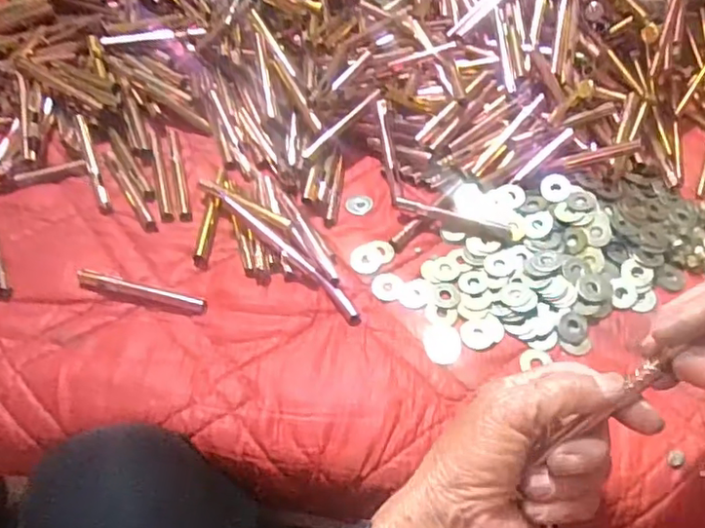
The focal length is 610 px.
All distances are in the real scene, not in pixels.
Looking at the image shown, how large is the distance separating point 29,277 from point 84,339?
0.067 m

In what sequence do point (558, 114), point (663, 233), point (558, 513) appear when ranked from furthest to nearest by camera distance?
point (558, 114) → point (663, 233) → point (558, 513)

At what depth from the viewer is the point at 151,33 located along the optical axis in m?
0.571

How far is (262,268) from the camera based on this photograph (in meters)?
0.438

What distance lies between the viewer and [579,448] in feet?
0.914

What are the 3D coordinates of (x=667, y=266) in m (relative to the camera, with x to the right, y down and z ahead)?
(0.231, 0.002, 0.431)

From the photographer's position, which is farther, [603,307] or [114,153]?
[114,153]

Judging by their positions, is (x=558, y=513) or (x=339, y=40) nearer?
(x=558, y=513)

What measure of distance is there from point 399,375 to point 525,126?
238 mm

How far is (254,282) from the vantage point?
43.8cm

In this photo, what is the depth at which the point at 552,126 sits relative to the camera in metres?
0.484

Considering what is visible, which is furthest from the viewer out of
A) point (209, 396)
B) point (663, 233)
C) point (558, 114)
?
point (558, 114)

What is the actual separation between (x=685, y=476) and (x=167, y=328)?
340mm

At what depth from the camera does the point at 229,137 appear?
0.514 meters

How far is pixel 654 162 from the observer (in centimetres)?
48.3

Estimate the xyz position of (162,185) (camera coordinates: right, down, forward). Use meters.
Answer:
(-0.149, -0.062, 0.488)

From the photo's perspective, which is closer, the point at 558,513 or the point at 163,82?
the point at 558,513

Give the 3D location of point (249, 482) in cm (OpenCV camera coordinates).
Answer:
(-6.3, 13.4, 37.5)

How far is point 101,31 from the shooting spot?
550 mm

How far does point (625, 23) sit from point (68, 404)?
519 millimetres

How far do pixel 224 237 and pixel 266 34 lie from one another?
0.197 meters

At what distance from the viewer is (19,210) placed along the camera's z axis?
47.6cm

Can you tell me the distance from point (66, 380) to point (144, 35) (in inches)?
13.08
